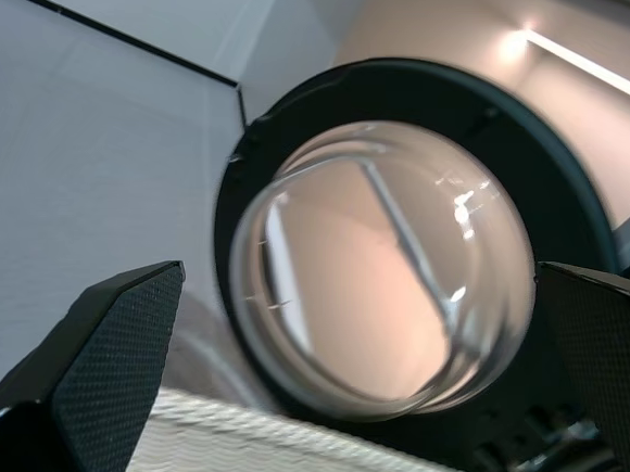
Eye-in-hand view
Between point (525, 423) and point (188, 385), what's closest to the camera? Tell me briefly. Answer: Point (525, 423) sits closer.
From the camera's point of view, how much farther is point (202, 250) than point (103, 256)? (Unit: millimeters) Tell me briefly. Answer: 135 mm behind.
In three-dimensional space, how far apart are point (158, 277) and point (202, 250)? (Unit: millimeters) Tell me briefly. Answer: Best guess: 819 mm.
